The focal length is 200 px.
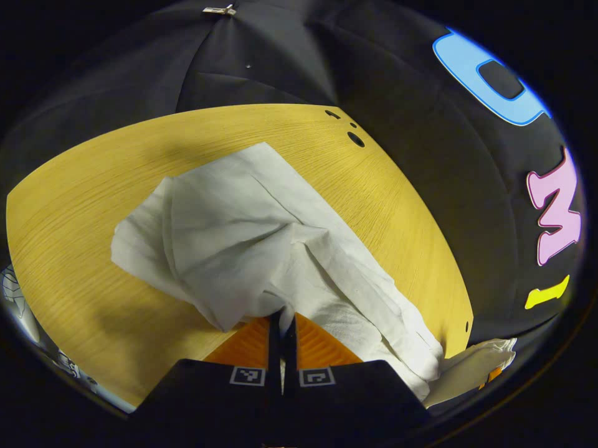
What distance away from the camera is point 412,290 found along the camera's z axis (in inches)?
10.53

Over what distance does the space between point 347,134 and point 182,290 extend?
447 mm

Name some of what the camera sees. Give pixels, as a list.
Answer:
- wooden table (85, 205)

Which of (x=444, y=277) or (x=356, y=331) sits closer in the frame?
(x=356, y=331)

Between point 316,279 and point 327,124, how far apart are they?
1.178ft

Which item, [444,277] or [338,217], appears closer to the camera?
[338,217]

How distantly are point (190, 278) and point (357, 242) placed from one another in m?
0.183

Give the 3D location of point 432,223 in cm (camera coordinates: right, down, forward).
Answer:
(38.2, -0.3, 47.7)

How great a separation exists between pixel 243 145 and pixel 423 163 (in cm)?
44.3

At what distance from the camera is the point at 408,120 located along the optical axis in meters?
0.360

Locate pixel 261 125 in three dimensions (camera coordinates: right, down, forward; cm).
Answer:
(-5.0, -16.0, 24.8)

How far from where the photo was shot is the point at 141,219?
0.116 meters

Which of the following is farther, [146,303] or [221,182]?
[221,182]

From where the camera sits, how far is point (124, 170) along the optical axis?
0.121 m

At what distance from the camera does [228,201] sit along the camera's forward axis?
0.538ft

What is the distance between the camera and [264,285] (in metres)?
0.140

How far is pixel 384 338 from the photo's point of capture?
0.584ft

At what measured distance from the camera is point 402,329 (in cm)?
19.0
